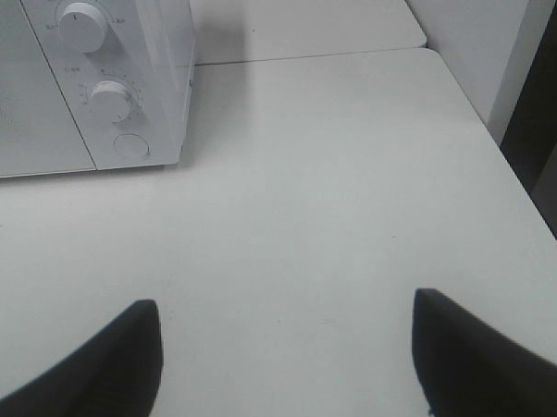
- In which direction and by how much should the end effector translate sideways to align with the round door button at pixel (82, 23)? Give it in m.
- The lateral move that lines the hand up with the round door button at pixel (82, 23) is 0.153 metres left.
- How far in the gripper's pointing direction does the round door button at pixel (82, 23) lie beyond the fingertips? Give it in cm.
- Counting only the direction the gripper points, the round door button at pixel (82, 23) is ahead of the jaw tips by 30.8 centimetres.
